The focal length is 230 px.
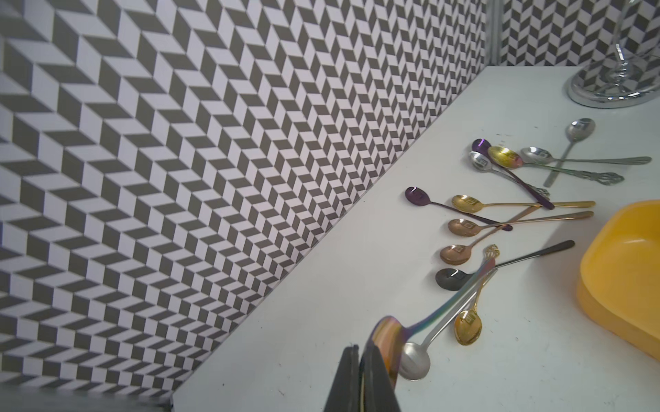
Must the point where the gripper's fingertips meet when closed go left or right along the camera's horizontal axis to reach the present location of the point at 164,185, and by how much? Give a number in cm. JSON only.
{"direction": "left", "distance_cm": 27.5}

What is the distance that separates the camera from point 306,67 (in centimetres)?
40.2

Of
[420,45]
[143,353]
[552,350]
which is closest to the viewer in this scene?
[552,350]

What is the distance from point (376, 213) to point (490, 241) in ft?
0.763

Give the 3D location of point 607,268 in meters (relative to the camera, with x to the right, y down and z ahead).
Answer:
(0.356, 0.062, 0.314)

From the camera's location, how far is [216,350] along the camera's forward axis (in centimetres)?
50.7

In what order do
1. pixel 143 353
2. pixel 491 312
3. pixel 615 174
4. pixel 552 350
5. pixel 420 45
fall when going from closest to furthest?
pixel 552 350
pixel 491 312
pixel 615 174
pixel 143 353
pixel 420 45

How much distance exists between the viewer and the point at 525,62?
666 millimetres

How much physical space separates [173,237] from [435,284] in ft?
1.451

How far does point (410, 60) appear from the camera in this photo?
53.2 cm

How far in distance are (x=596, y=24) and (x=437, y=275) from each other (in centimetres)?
67.4

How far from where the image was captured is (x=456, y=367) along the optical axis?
0.318 metres

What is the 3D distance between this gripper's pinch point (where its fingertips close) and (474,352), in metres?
0.310

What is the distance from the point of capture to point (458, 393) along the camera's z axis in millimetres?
303

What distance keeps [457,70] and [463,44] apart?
0.057 meters

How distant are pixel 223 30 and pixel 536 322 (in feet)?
1.857

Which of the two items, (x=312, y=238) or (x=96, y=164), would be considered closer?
(x=96, y=164)

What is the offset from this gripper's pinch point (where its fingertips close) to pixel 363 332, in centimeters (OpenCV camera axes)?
(2.8, 13.1, 29.8)

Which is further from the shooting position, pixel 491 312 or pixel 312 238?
pixel 312 238

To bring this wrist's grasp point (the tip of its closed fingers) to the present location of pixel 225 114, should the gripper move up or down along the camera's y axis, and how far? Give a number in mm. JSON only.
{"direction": "up", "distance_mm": 202}

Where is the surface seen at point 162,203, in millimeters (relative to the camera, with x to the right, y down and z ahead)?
(-283, -23, 353)

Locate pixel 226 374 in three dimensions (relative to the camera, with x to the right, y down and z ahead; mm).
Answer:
(-245, 294, 464)

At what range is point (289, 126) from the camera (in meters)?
0.426

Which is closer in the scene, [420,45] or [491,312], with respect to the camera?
[491,312]

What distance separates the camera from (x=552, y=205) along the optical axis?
0.383m

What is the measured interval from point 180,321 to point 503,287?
1.869 feet

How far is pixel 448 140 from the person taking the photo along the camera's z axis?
1.924 ft
